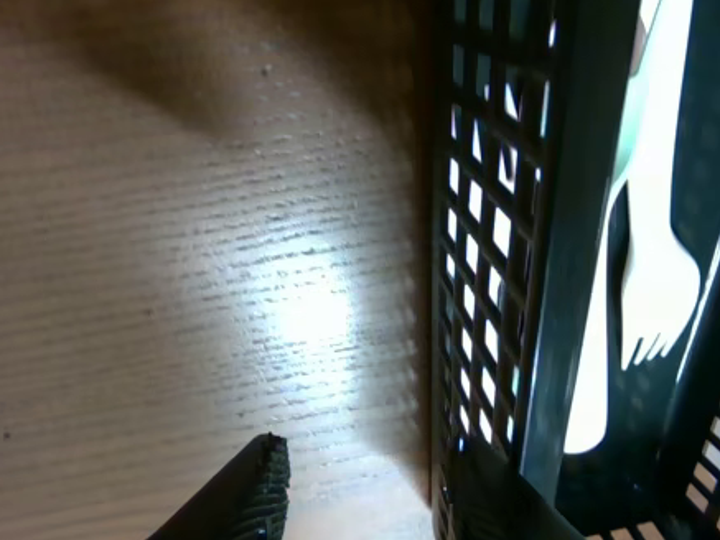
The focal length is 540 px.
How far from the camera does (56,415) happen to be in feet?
0.536

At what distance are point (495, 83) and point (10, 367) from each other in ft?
0.493

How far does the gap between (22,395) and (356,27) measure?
14.1 cm

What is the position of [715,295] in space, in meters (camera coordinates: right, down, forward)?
(0.123, 0.009, 0.183)

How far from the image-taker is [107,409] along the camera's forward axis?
16.6 centimetres

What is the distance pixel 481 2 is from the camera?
0.320 ft

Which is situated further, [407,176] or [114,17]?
[407,176]

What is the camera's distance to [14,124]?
0.124 metres

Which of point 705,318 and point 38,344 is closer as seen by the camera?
point 38,344

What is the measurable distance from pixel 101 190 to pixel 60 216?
0.042 ft

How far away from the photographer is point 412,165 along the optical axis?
0.148m

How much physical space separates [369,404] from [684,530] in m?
0.140

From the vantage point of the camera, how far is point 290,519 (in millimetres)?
207

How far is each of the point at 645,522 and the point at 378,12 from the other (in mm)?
222

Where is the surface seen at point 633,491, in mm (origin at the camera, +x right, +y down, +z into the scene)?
(114, 93, 220)

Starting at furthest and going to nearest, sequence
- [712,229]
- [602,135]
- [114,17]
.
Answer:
1. [712,229]
2. [114,17]
3. [602,135]

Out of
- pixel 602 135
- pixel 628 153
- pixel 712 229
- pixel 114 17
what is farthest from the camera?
pixel 712 229

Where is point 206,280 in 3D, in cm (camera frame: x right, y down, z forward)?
(-4.3, 0.3, 15.2)

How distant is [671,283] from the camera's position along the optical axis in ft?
0.573

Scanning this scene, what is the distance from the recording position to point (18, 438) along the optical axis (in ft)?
0.540

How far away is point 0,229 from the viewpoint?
0.134 m

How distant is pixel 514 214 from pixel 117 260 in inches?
4.18

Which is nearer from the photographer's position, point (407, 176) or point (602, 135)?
point (602, 135)
